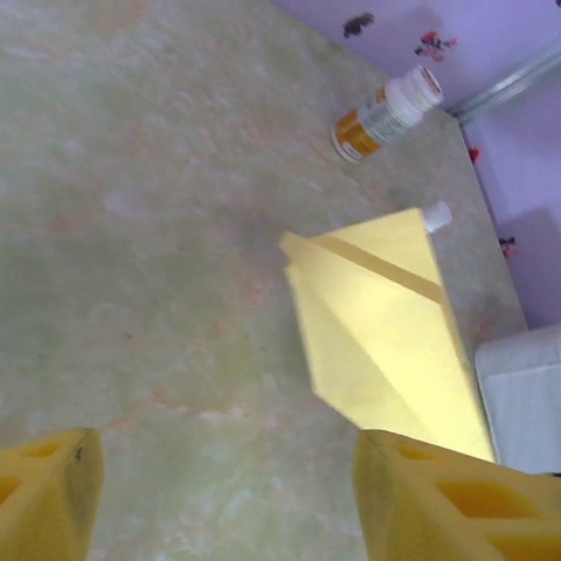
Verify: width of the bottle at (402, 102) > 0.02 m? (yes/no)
Yes

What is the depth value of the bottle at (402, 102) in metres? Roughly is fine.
Roughly 0.44 m

